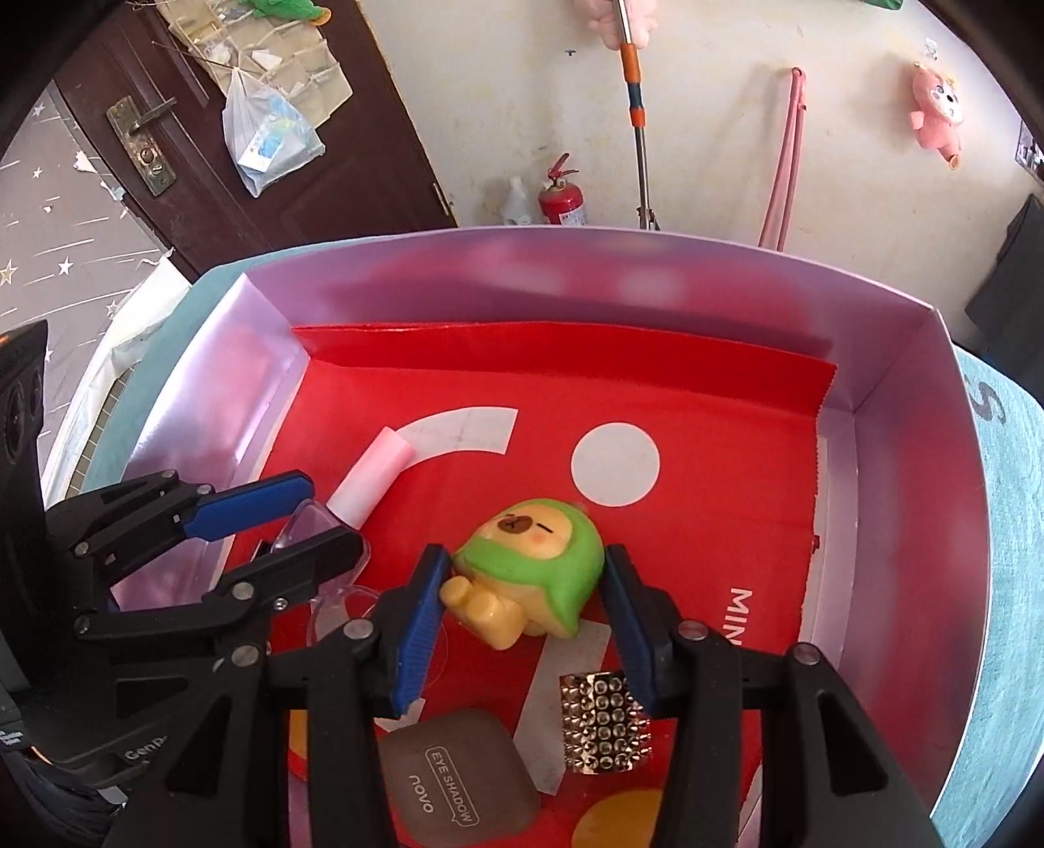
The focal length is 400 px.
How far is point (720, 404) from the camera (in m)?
0.13
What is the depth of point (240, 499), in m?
0.13
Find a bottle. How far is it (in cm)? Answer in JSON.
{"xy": [516, 213], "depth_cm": 105.5}
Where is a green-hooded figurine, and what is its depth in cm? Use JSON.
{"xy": [527, 569], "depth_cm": 9.7}
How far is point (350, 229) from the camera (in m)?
0.87
